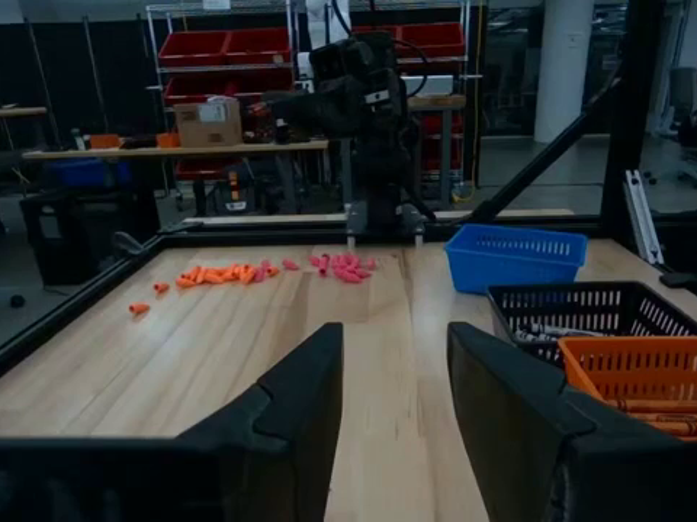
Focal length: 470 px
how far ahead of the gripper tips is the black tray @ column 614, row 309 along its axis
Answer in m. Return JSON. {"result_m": 0.319}
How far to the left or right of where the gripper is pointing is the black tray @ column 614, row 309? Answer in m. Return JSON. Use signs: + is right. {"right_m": 0.235}
